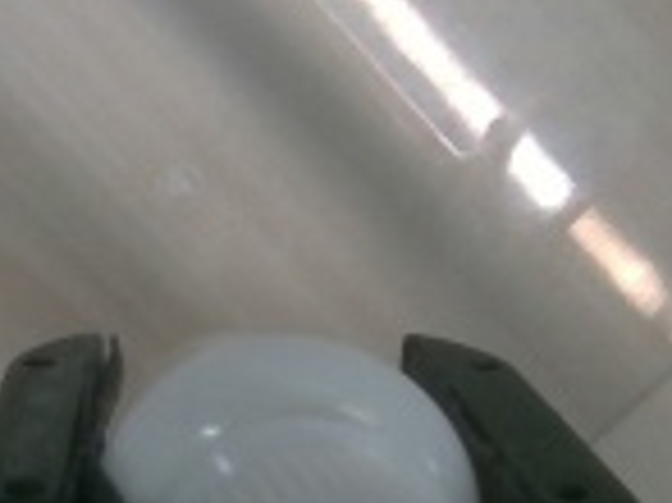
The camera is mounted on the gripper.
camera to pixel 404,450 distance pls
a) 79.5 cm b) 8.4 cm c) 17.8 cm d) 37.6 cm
b)

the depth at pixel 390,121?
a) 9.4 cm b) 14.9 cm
b)

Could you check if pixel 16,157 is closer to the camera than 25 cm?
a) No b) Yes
b)

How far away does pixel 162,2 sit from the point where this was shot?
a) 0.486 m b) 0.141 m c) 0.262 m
b)

